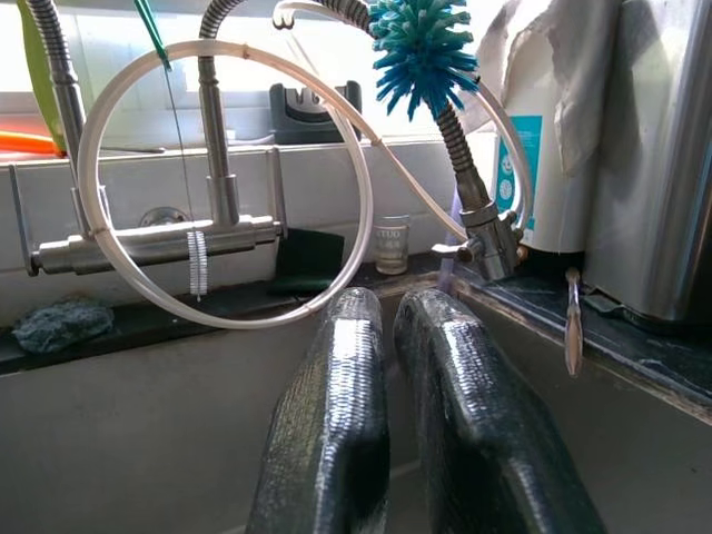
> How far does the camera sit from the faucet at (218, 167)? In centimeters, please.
about 35.2 centimeters
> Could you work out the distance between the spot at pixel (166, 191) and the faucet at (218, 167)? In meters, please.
about 0.064 meters
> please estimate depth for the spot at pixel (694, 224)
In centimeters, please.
about 30.2 centimeters
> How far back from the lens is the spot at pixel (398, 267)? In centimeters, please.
about 45.3 centimeters
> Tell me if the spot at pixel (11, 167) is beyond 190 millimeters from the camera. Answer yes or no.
yes
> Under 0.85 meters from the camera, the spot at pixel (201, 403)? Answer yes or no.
yes
